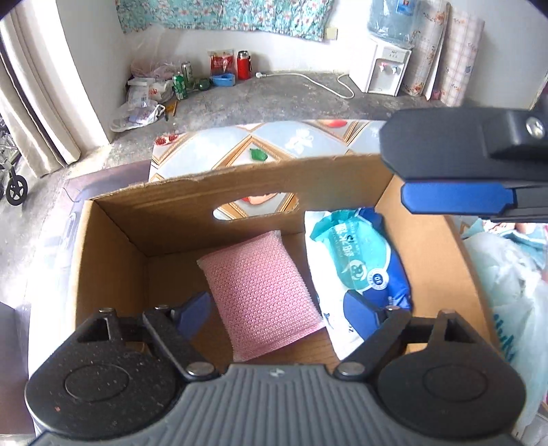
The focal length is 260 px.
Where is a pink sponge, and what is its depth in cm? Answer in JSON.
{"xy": [259, 291], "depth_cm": 23.7}
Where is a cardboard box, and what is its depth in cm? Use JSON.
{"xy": [141, 239], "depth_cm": 24.4}
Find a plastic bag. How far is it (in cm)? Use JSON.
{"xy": [149, 62], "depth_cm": 115.1}
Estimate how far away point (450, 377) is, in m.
0.048
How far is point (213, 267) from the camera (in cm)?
24.9
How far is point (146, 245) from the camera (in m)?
0.255
